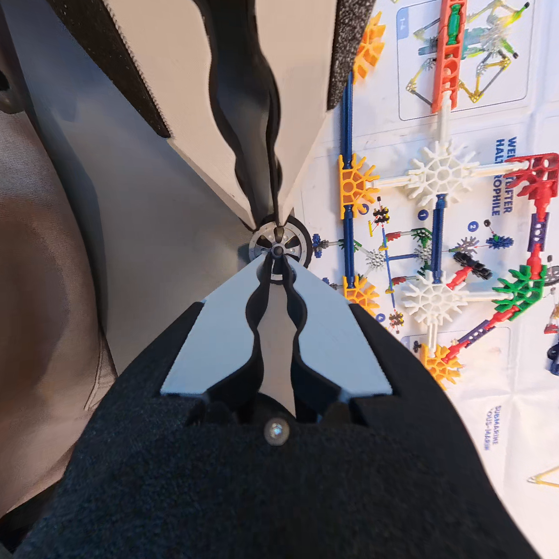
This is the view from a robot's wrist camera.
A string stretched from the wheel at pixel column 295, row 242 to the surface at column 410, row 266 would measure 3.2 in.
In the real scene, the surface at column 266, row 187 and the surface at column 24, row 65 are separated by 6.4 in, point to point.
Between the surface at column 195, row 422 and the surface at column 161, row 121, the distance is 3.9 in.
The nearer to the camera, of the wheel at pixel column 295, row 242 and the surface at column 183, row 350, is the surface at column 183, row 350.
